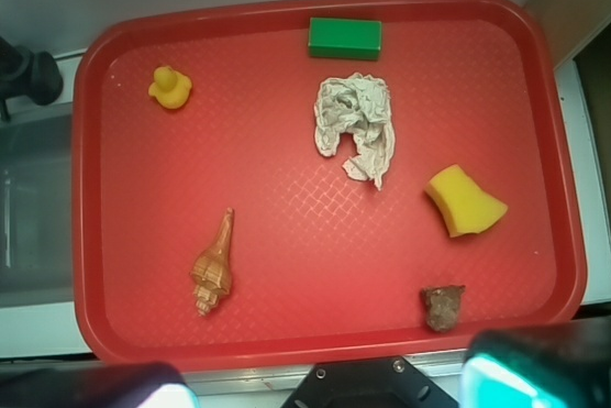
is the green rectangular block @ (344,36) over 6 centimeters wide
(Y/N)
N.

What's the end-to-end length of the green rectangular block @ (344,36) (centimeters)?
6.4 centimeters.

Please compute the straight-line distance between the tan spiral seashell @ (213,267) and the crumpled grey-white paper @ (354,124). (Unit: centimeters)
16.8 centimeters.

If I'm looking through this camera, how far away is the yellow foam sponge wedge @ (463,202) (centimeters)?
29.6 centimeters.

